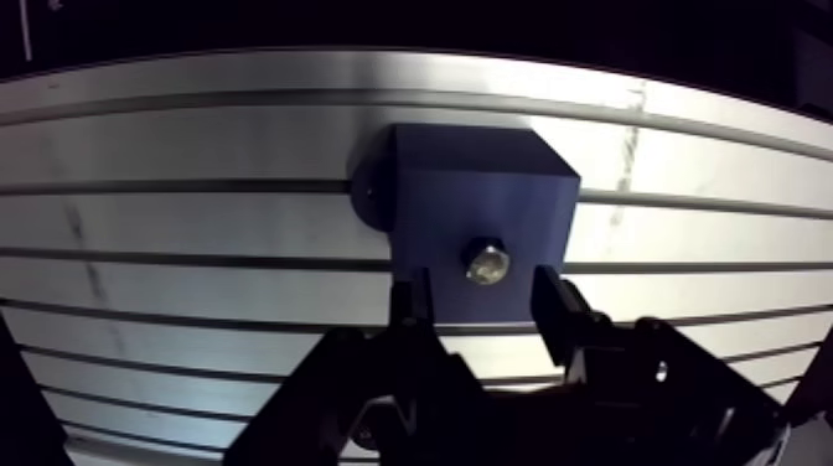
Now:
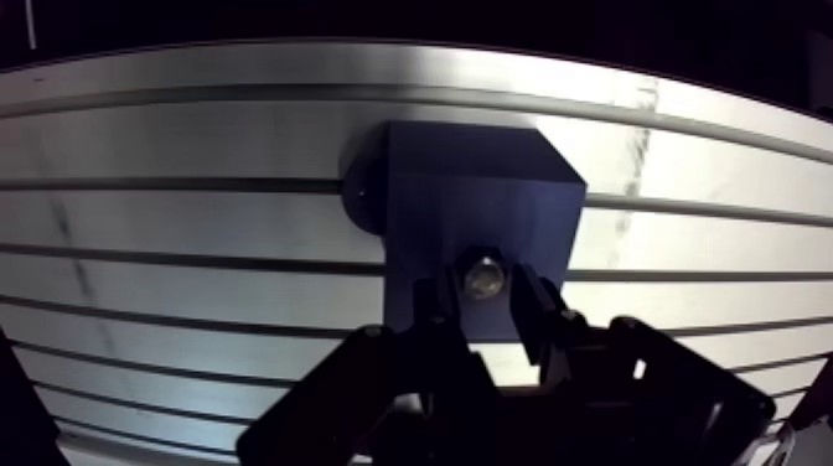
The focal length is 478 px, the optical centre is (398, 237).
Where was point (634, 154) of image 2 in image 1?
[624, 151]
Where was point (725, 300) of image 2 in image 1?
[717, 291]
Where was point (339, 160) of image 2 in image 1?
[346, 162]
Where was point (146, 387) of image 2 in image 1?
[156, 387]
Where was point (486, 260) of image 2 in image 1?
[490, 249]
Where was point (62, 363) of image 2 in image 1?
[71, 366]
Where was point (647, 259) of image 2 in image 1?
[640, 252]
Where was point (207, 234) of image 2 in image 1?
[218, 235]
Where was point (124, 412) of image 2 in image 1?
[133, 413]
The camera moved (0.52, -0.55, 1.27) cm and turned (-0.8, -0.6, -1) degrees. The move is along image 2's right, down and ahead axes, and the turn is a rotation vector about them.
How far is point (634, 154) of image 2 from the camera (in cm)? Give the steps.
Match in image 1: (624, 151)
Lens distortion: too large to triangulate
Depth by eye: about 23.4 cm
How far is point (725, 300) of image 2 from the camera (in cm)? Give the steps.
Match in image 1: (717, 291)
Lens distortion: too large to triangulate
Depth by eye: about 28.8 cm
